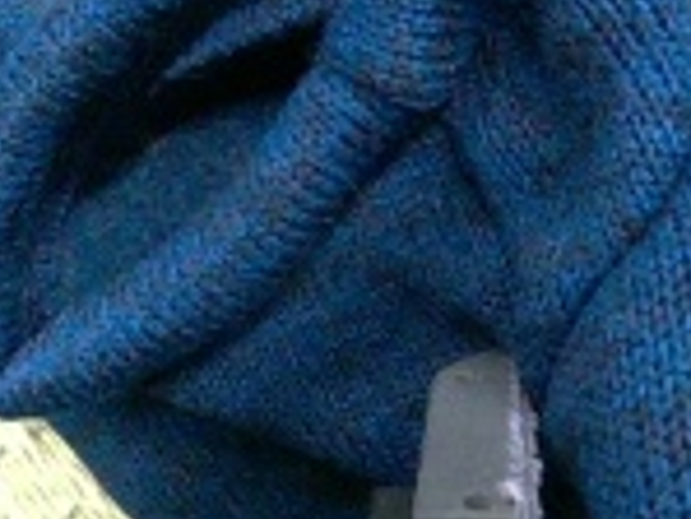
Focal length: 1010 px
In this image, which is closer: the point at (6, 474) or the dark blue knitted garment at (466, 210)?
(A) the point at (6, 474)
(B) the dark blue knitted garment at (466, 210)
Answer: (B) the dark blue knitted garment at (466, 210)
Does the point at (229, 451) fall at a range of less than 300 mm from the camera?
(A) No
(B) Yes
Answer: (B) Yes
Where along the depth axis is the point at (410, 48), counting from the camera?
(A) 25 mm
(B) 48 mm
(C) 94 mm
Answer: (C) 94 mm
Distance of the point at (48, 76) from camera < 160 mm?
(A) No
(B) Yes
Answer: (B) Yes
i need the depth for the point at (415, 169)
(A) 51 mm
(B) 409 mm
(C) 102 mm
(D) 204 mm
Answer: (C) 102 mm
Where along the depth axis is the point at (368, 326), counting from the camera?
(A) 59 mm
(B) 109 mm
Answer: (B) 109 mm
What's the length of the vector from the dark blue knitted garment at (466, 210) to the point at (410, 48)?
(A) 76 mm
(B) 36 mm
(C) 17 mm
(D) 160 mm
Answer: (C) 17 mm
How far from the camera would you say the point at (48, 238) is?
(A) 32 mm
(B) 62 mm
(C) 227 mm
(D) 118 mm
Answer: (D) 118 mm
